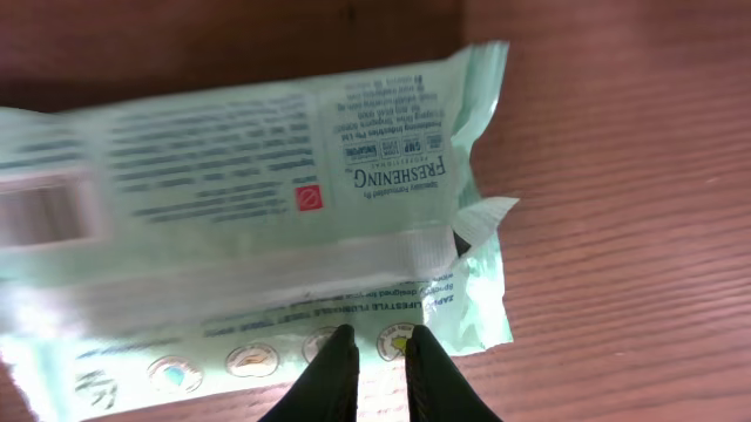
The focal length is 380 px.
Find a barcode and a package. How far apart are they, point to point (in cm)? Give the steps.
Barcode: pixel (42, 218), depth ~ 8.3 cm
Package: pixel (209, 206), depth ~ 8.7 cm
Difference across the image ~ 3.5 cm
Depth difference = 8.7 - 8.3 = 0.4 cm
Total distance = sqrt(difference across the image**2 + depth difference**2) = sqrt(3.5**2 + 0.4**2) = 3.5 cm
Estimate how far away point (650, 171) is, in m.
0.12
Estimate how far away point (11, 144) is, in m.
0.08
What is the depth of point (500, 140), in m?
0.11
